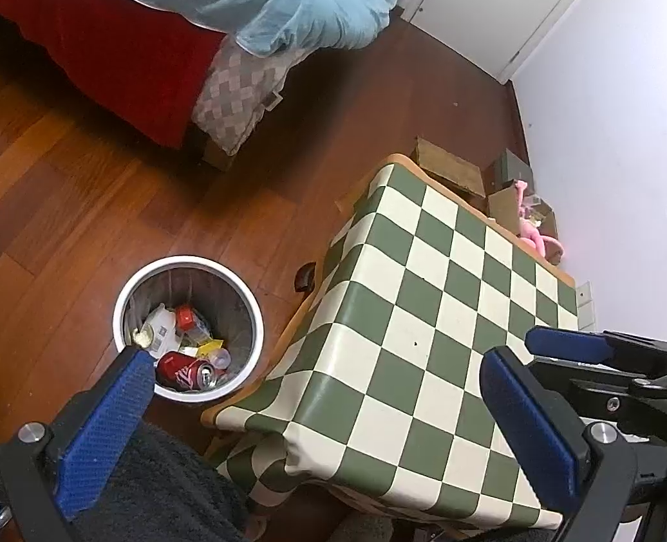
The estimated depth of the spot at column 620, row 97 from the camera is 1.224 m.
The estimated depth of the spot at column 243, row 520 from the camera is 0.491 m.
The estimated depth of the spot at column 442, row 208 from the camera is 0.710 m.
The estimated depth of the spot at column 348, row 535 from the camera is 0.690 m.
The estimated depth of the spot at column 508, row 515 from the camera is 0.466 m.
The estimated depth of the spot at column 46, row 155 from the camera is 0.817 m.
